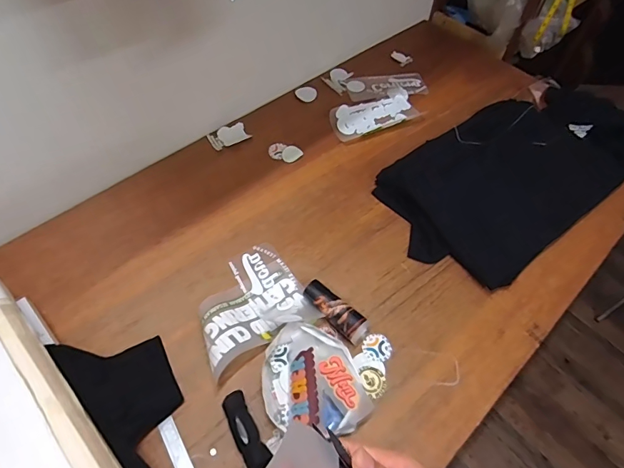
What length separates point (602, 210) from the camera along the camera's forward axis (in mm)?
1013

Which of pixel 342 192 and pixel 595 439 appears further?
pixel 595 439

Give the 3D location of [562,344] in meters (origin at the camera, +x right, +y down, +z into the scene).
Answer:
(0.988, 0.438, 1.642)

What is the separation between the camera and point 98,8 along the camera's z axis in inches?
34.47

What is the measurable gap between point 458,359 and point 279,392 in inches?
13.57

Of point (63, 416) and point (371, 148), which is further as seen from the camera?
point (371, 148)

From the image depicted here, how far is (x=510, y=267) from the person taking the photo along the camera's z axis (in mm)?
889

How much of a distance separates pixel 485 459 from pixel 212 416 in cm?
111.9

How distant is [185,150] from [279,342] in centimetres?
56.8

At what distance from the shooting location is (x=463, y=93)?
1.242m

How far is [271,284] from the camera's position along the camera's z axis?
860 mm

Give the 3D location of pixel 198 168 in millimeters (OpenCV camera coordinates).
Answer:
(-281, -164, 1034)

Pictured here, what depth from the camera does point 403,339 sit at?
2.649 feet

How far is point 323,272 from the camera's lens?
88.5cm

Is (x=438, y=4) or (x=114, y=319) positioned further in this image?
(x=438, y=4)

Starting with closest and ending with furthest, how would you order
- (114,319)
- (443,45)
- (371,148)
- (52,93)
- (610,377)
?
(114,319)
(52,93)
(371,148)
(443,45)
(610,377)

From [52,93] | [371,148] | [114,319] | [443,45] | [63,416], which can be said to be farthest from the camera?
[443,45]

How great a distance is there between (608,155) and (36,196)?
1411mm

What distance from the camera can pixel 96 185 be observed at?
1031mm

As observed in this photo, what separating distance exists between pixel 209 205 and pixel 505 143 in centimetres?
75.3

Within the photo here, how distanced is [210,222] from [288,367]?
0.377 metres

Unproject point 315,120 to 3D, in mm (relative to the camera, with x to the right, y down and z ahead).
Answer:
(11, -313, 1142)

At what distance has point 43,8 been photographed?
32.71 inches
